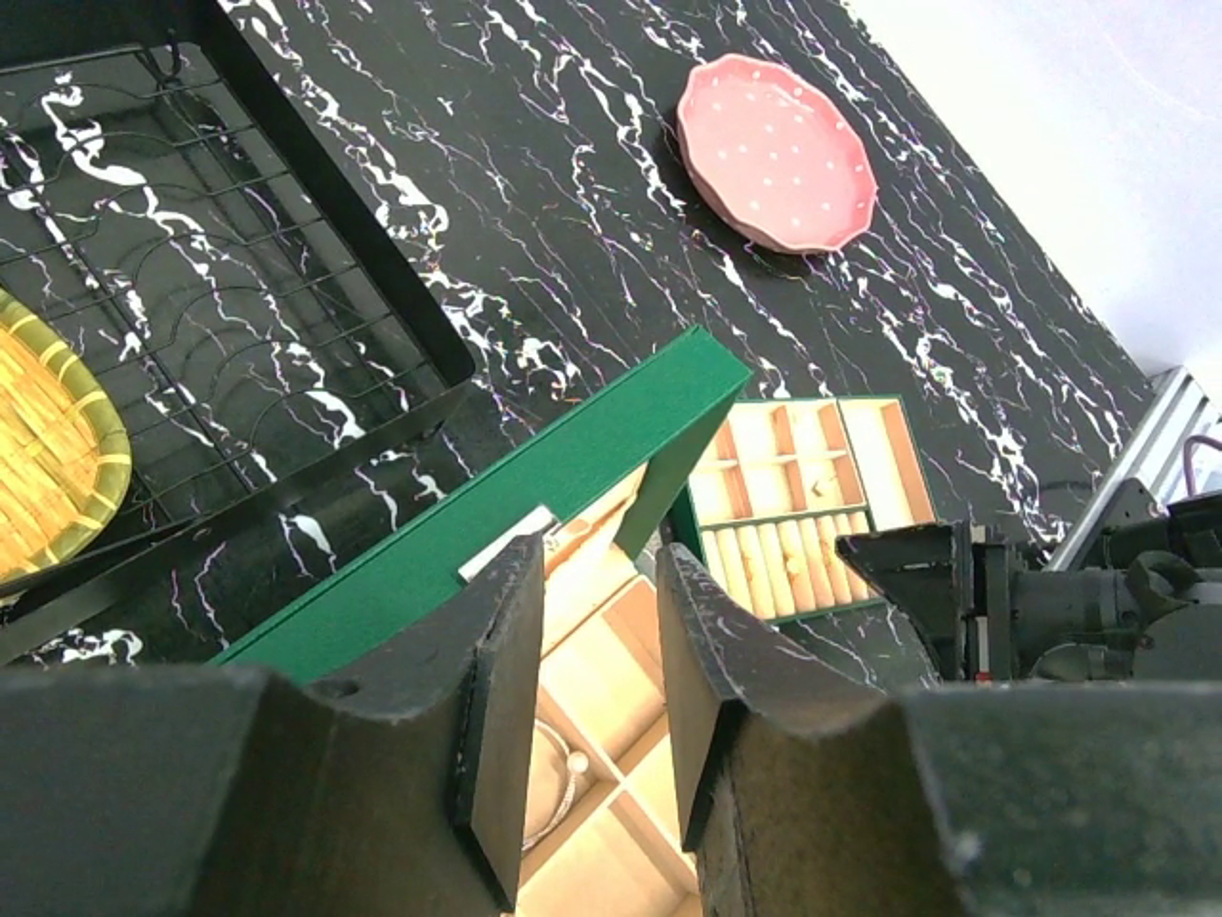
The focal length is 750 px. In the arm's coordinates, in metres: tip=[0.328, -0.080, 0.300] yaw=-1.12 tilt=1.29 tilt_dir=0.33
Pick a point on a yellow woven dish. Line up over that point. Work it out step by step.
Yellow woven dish: at (65, 449)
Where the gripper would land: (401, 694)
Gap right in the picture ~ -0.166 m
Gap up in the picture ~ 0.093 m
Picture right, in the arm's axes = (cos(yaw), sin(yaw)) = (cos(-1.12), sin(-1.12)) = (0.436, -0.900)
Picture up, in the arm's axes = (-sin(yaw), cos(yaw)) = (0.900, 0.436)
Move = gap right * picture right + gap up * picture up = -0.166 * (0.436, -0.900) + 0.093 * (0.900, 0.436) = (0.011, 0.190) m
New position = tip + move = (0.328, -0.080) + (0.011, 0.190) = (0.339, 0.110) m
Length of the move = sqrt(0.011**2 + 0.190**2) = 0.190 m
Lined up to begin with (within 0.02 m)? 0.190 >= 0.02, so no
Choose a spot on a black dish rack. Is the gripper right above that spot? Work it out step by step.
Black dish rack: at (270, 348)
Where the gripper would land: (401, 694)
Gap right in the picture ~ -0.097 m
Gap up in the picture ~ 0.186 m
Picture right, in the arm's axes = (cos(yaw), sin(yaw)) = (cos(-1.12), sin(-1.12)) = (0.436, -0.900)
Picture up, in the arm's axes = (-sin(yaw), cos(yaw)) = (0.900, 0.436)
Move = gap right * picture right + gap up * picture up = -0.097 * (0.436, -0.900) + 0.186 * (0.900, 0.436) = (0.125, 0.168) m
New position = tip + move = (0.328, -0.080) + (0.125, 0.168) = (0.453, 0.088) m
Length of the move = sqrt(0.125**2 + 0.168**2) = 0.209 m
Lined up (within 0.02 m)? 0.209 >= 0.02, so no
